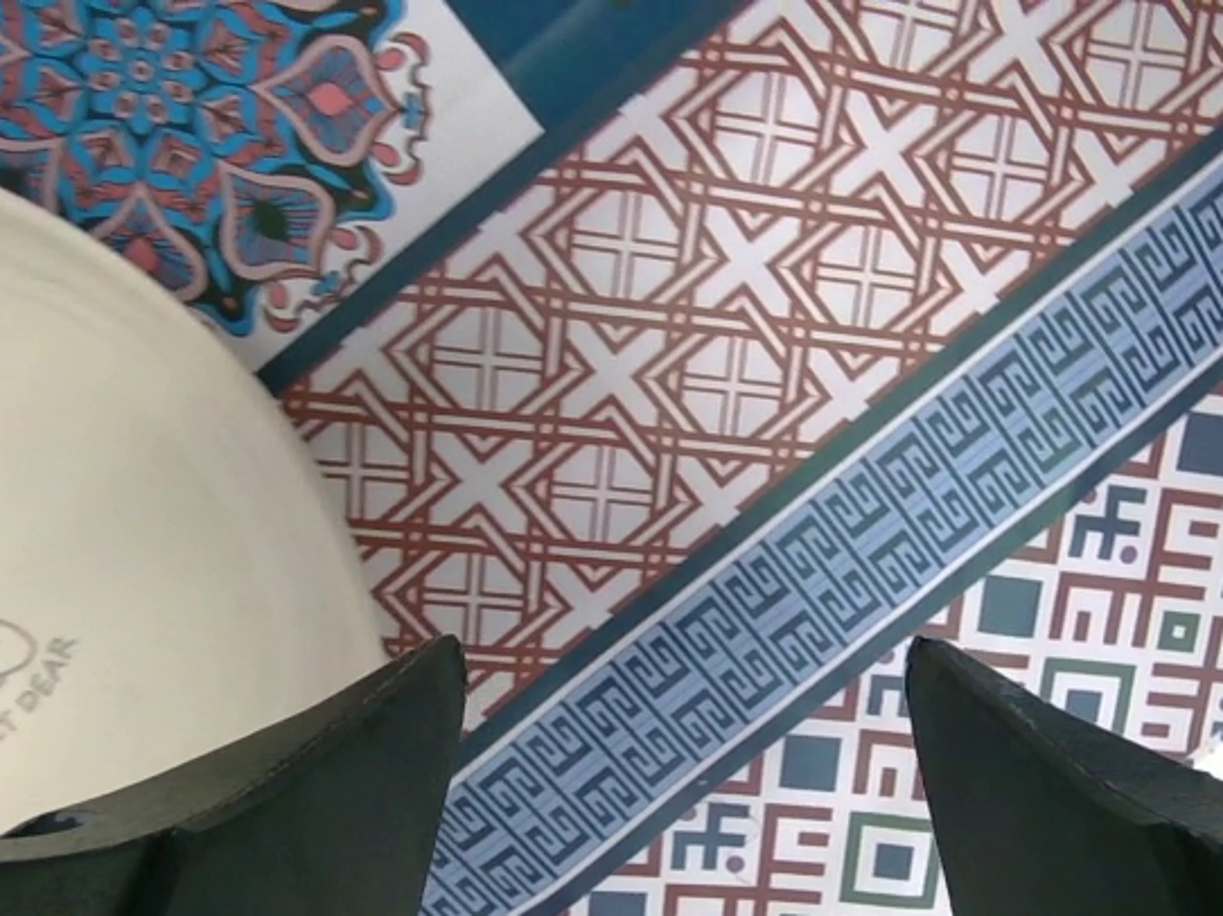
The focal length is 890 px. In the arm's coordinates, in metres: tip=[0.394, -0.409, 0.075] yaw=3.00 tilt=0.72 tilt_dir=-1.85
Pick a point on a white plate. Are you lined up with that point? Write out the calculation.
White plate: at (170, 599)
Going straight down, the gripper lands at: (657, 587)
Offset right in the image ≈ -0.105 m
Offset up in the image ≈ 0.001 m
Image right, in the arm's axes = (cos(yaw), sin(yaw)) = (cos(3.00), sin(3.00)) = (-0.990, 0.141)
Image up, in the arm's axes = (-sin(yaw), cos(yaw)) = (-0.141, -0.990)
Move = offset right * image right + offset up * image up = -0.105 * (-0.990, 0.141) + 0.001 * (-0.141, -0.990) = (0.104, -0.016) m
Goal = tip + move = (0.394, -0.409) + (0.104, -0.016) = (0.498, -0.425) m
Length of the move = sqrt(0.104^2 + (-0.016)^2) = 0.105 m
Lined up (within 0.02 m)? 0.105 >= 0.02, so no
